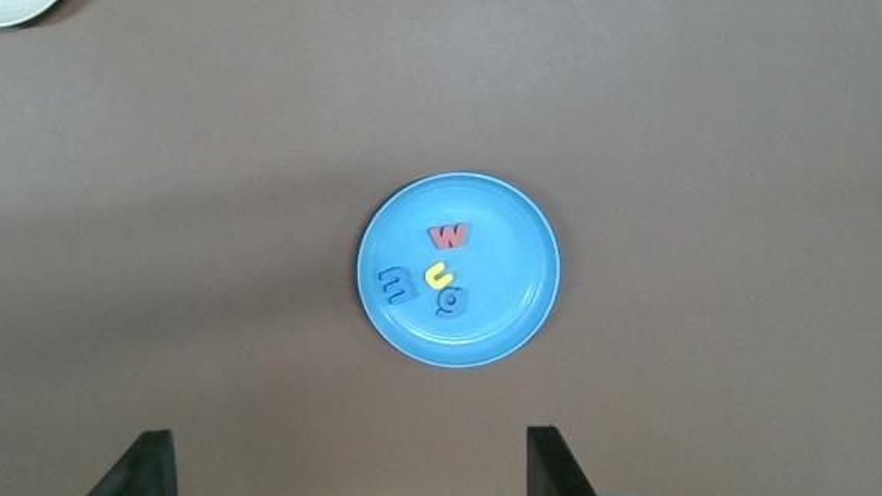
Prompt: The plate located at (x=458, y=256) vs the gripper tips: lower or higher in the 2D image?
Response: higher

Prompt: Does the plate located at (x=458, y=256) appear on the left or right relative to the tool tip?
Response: right

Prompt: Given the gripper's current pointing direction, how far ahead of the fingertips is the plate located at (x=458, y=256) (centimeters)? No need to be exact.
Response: 44 centimeters

